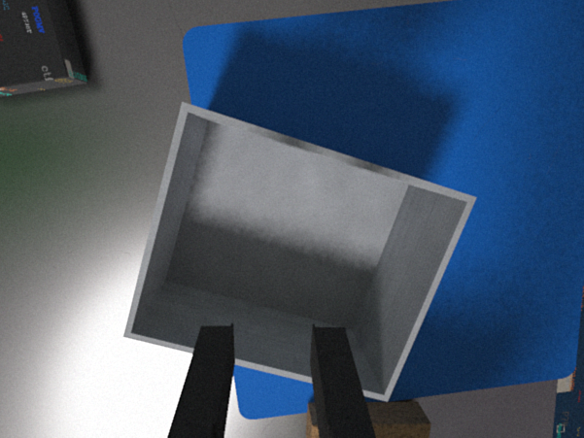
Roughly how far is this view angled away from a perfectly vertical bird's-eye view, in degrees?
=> approximately 15 degrees
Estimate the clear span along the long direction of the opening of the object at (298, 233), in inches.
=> approximately 5.5 in
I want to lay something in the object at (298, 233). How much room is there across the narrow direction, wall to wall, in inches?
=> approximately 4.4 in
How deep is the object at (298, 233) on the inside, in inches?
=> approximately 2.4 in
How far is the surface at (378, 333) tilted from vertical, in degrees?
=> approximately 0 degrees
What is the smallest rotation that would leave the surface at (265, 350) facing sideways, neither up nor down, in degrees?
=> approximately 0 degrees
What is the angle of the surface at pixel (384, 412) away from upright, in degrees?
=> approximately 0 degrees
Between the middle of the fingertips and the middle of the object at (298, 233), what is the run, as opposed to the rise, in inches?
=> approximately 0.6 in
